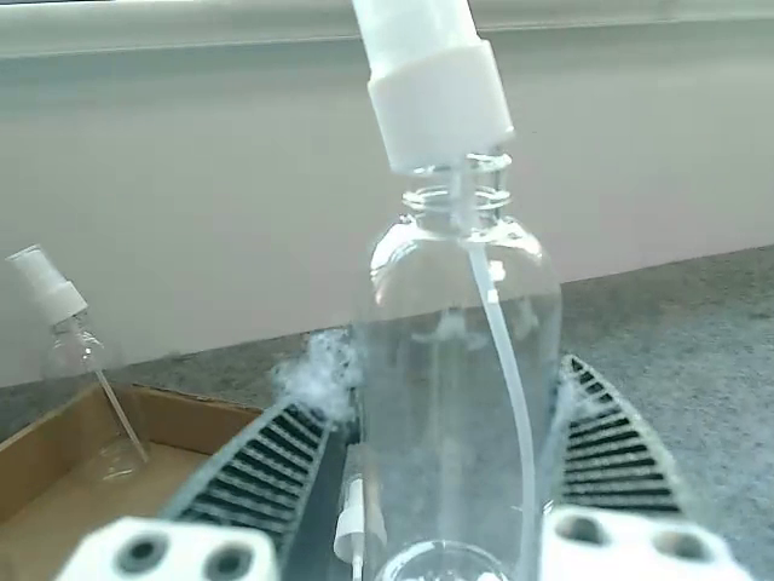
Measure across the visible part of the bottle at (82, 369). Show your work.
Physical span ≈ 14.5 cm
Edges: (28, 249), (129, 474)
Apparent span = √((129 - 28)² + (474 - 249)²) = 247 px
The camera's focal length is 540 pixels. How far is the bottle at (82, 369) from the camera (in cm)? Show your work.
Distance = focal length × physical span / apparent span = 540 × 14.5 / 247 = 31.7 cm
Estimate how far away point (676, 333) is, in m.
0.447
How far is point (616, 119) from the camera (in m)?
0.503
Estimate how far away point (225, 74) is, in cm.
40.0
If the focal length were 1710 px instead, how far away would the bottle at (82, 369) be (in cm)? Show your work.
Distance = focal length × physical span / apparent span = 1710 × 14.5 / 247 = 100.4 cm
